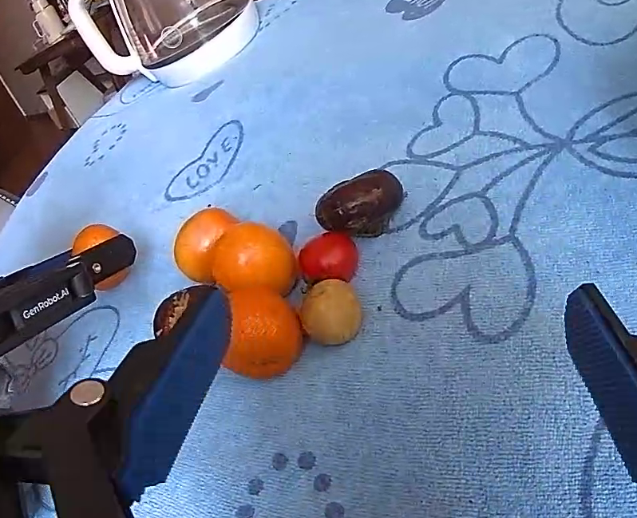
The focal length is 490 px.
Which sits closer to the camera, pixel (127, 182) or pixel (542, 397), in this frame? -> Pixel (542, 397)
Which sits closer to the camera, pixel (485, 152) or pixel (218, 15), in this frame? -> Pixel (485, 152)
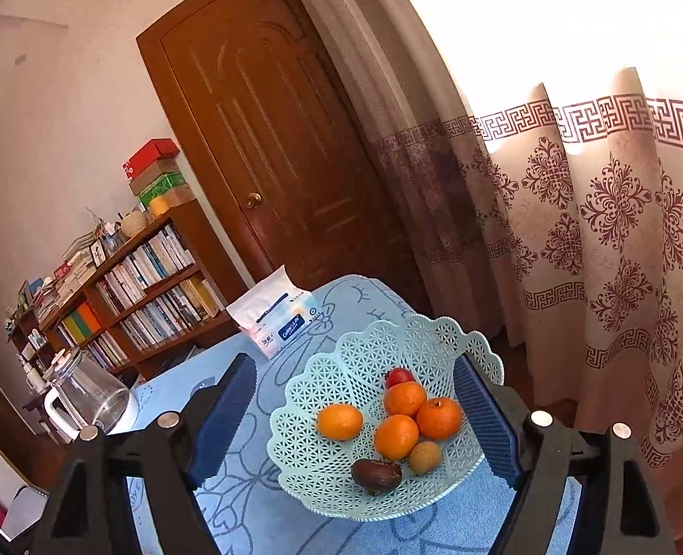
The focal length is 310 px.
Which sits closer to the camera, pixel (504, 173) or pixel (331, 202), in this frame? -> Pixel (504, 173)
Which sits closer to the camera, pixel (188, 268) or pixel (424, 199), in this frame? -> Pixel (424, 199)
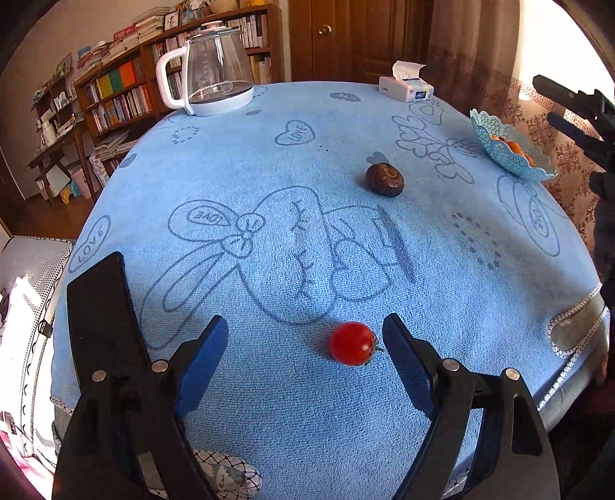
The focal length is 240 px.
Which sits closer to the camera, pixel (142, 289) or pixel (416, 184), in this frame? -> Pixel (142, 289)
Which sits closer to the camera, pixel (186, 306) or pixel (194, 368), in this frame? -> Pixel (194, 368)
